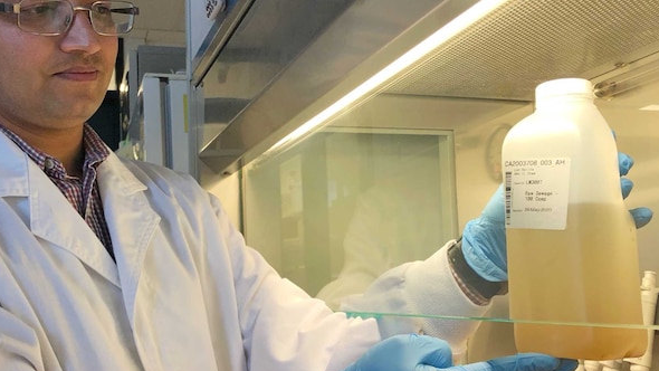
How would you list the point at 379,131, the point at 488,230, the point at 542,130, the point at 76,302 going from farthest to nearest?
the point at 379,131 > the point at 76,302 > the point at 488,230 > the point at 542,130

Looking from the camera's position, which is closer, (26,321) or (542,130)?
(542,130)

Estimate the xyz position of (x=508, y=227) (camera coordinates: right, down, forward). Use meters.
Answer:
(0.17, 0.04, 0.70)

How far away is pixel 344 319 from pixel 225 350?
0.70ft

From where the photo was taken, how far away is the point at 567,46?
0.87 metres

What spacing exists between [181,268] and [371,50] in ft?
1.86

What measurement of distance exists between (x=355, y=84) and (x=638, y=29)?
33cm

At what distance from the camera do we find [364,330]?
1117 mm

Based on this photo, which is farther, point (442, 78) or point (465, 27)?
point (442, 78)

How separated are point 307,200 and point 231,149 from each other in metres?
0.19

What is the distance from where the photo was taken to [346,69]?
845 millimetres

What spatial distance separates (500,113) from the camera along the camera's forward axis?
1.01 m

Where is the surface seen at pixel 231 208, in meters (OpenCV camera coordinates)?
(-0.26, 0.06, 1.84)

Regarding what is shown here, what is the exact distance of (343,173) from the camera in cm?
132

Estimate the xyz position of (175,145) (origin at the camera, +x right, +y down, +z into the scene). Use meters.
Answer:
(-0.46, -0.12, 2.08)

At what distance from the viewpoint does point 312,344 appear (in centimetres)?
113

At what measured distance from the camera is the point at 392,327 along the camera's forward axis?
1033 millimetres

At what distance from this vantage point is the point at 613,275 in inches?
25.2

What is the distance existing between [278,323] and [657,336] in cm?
56

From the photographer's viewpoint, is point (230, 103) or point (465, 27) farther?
point (230, 103)

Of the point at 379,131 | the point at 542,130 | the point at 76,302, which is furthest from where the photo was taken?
the point at 379,131

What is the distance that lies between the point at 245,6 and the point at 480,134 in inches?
17.2

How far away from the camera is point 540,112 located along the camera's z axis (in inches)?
26.4
